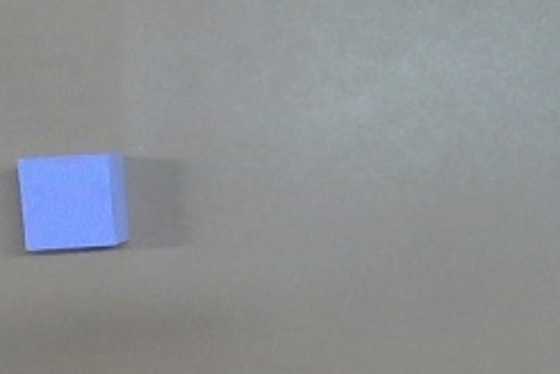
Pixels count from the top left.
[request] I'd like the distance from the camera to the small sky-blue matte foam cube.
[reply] The small sky-blue matte foam cube sits about 57.2 cm away.
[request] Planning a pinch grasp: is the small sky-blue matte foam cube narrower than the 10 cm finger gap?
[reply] Yep
